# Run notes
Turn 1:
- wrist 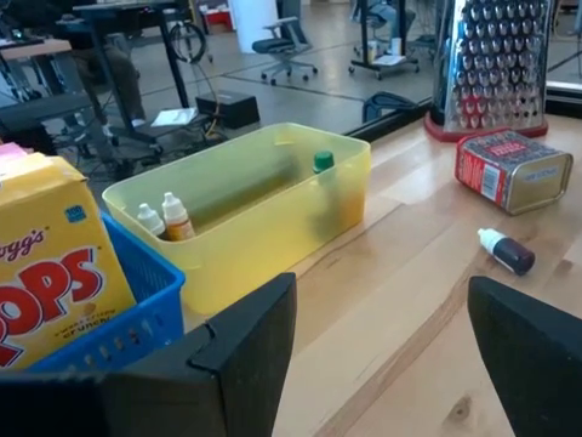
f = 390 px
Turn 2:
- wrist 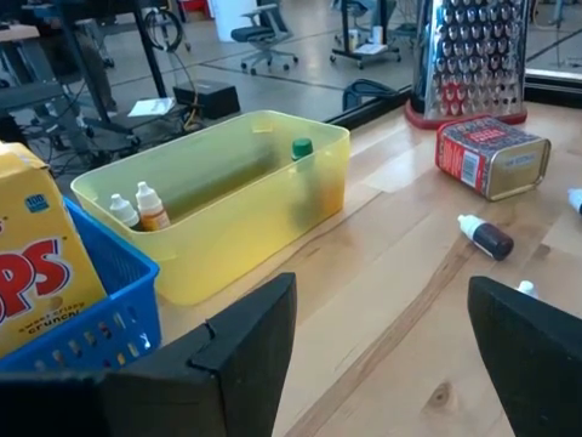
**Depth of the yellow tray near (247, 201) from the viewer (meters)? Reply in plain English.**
0.261m or so.

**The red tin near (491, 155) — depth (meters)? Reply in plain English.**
I'd say 0.322m.

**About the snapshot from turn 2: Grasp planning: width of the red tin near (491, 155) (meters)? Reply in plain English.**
Close to 0.101m.

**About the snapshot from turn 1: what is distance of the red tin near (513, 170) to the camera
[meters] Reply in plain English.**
Maybe 0.323m.

